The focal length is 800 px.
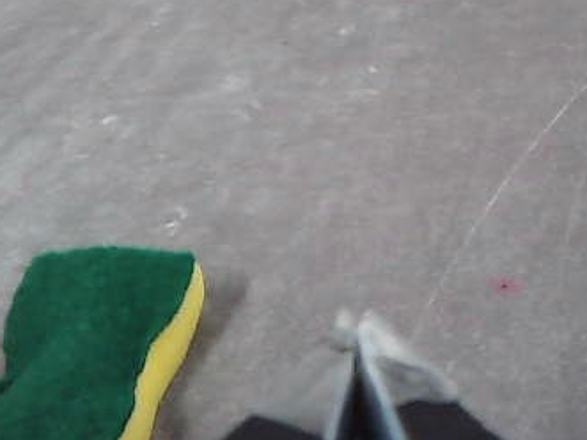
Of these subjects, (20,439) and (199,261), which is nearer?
(20,439)

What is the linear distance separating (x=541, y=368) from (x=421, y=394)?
7.09 inches

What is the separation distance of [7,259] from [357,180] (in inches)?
6.53

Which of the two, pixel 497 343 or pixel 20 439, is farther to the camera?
pixel 497 343

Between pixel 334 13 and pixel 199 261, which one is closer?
pixel 199 261

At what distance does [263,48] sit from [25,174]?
0.169m

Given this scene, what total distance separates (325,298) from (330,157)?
0.335 ft

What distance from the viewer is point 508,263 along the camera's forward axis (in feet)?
1.018

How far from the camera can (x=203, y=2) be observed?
0.610m

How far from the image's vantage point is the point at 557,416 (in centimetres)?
25.0

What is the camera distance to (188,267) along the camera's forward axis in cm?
30.1

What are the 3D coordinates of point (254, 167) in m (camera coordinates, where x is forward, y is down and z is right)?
(0.405, -0.027, -0.020)

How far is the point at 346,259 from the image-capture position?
334 millimetres

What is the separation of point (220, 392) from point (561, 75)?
0.252 m

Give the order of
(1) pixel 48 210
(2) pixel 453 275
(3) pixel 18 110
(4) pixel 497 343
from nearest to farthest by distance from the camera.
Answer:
(4) pixel 497 343 < (2) pixel 453 275 < (1) pixel 48 210 < (3) pixel 18 110

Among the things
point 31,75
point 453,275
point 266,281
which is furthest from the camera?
point 31,75

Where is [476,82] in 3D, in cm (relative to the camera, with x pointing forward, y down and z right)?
(43.0, -7.6, 10.0)

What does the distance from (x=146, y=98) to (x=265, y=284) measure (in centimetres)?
20.7

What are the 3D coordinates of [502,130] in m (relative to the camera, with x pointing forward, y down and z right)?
(0.385, -0.044, 0.103)

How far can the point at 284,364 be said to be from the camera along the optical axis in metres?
0.295

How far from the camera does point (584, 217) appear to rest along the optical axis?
322 millimetres

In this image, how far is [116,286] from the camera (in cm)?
29.5

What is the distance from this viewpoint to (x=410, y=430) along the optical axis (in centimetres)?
9.2
